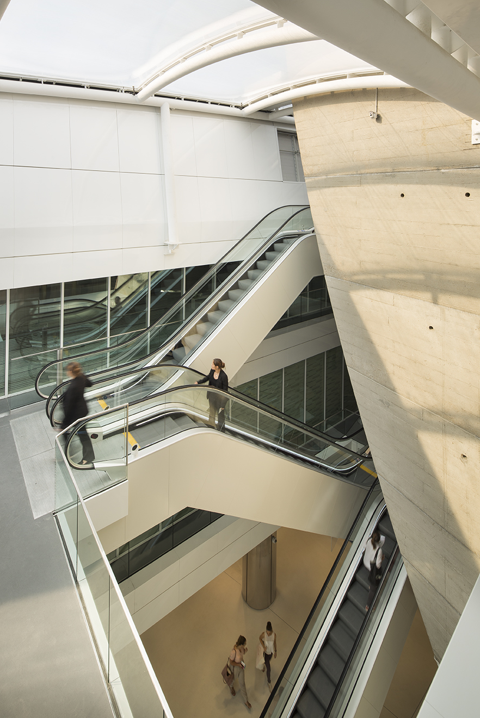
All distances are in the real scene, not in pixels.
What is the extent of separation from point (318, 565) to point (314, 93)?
15531mm

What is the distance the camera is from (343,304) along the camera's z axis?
28.1 feet

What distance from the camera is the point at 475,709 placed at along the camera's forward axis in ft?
8.53

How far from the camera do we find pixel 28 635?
4.32m

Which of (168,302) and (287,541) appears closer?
(168,302)

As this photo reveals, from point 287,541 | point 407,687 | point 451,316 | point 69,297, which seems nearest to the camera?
point 451,316

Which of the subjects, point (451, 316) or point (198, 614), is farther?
point (198, 614)

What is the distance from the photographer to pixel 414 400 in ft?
24.6

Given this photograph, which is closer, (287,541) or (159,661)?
(159,661)

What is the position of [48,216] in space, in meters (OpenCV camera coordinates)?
(-4.20, -3.13, 9.45)

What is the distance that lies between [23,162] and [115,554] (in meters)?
9.77

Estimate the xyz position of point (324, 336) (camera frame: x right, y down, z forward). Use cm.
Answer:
(351, -94, 1783)

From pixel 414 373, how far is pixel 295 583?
11743 mm

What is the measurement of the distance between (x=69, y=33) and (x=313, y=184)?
5066 mm

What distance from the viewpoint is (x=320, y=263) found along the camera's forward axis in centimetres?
1314

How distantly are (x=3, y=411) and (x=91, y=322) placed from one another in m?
2.99

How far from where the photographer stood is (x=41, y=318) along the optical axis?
10061mm

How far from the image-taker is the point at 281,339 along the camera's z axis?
51.3 feet

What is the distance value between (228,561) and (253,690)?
11.1ft

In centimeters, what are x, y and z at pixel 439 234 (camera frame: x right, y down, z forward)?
(292, -182, 630)

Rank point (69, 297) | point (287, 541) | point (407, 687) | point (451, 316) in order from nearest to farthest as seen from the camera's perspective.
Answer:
point (451, 316)
point (69, 297)
point (407, 687)
point (287, 541)

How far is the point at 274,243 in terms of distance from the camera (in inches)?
491

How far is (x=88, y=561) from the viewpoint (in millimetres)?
4694
